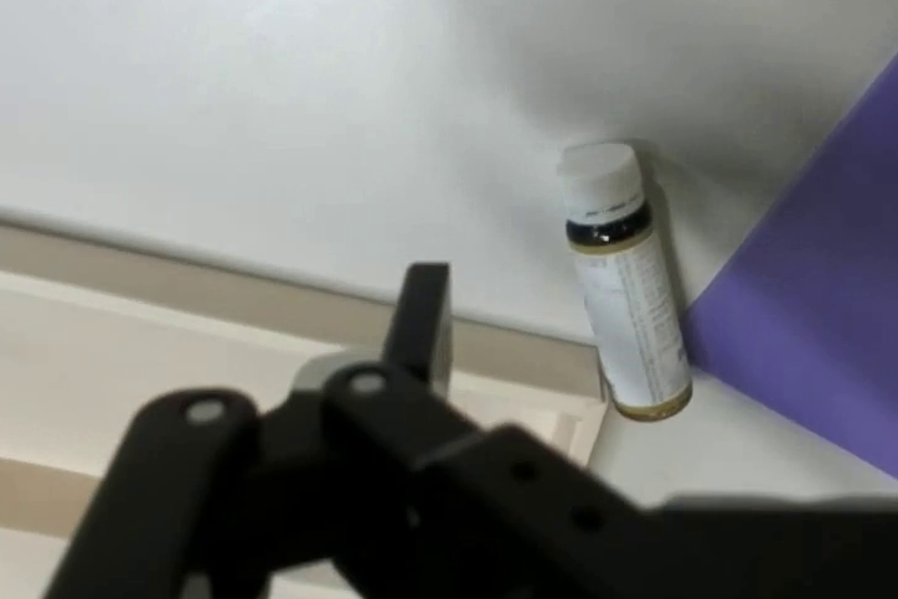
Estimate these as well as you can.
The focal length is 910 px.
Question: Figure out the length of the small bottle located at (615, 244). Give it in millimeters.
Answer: 80 mm.

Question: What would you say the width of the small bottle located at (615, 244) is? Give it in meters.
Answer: 0.023 m.

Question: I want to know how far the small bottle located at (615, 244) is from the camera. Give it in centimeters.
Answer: 23.6 cm.

